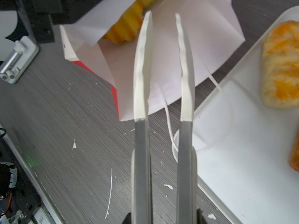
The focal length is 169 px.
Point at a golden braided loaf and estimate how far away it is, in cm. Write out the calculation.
Position in the image: (287, 65)
Endpoints: (286, 109), (287, 21)
Apparent size = √((287 - 286)² + (109 - 21)²) = 88 px
Real size ≈ 11.3 cm
Distance from the camera = focal length · real size / apparent size = 169 · 11.3 / 88 = 21.7 cm
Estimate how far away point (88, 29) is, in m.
0.18
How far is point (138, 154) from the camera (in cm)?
8.3
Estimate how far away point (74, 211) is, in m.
0.31
